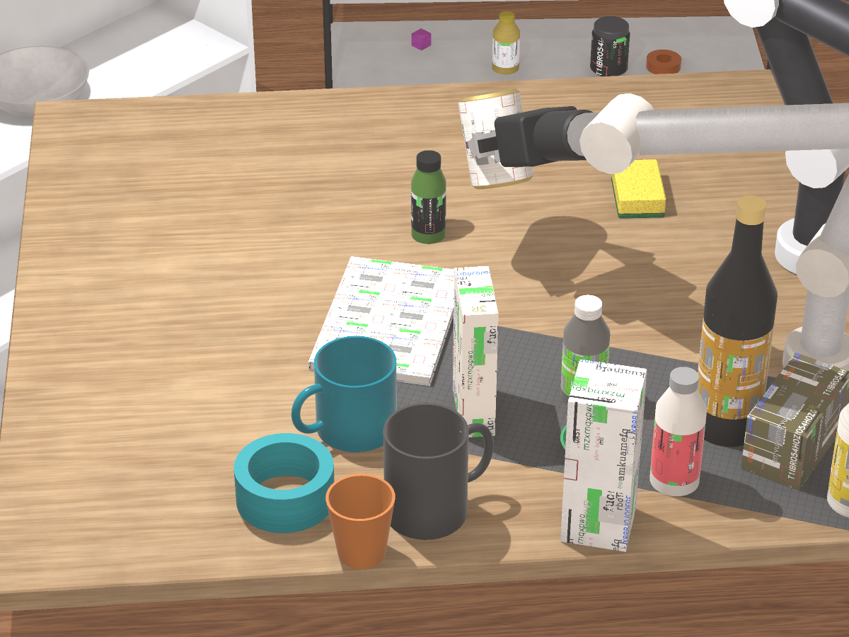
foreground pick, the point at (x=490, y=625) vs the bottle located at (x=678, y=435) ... The bottle located at (x=678, y=435)
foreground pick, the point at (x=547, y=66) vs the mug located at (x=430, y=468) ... The mug located at (x=430, y=468)
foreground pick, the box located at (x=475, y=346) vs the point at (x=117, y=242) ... The box located at (x=475, y=346)
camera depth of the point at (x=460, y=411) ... 2.39 m
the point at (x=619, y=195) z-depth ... 2.74 m
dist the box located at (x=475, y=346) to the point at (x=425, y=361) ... 0.18 m
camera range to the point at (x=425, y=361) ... 2.50 m
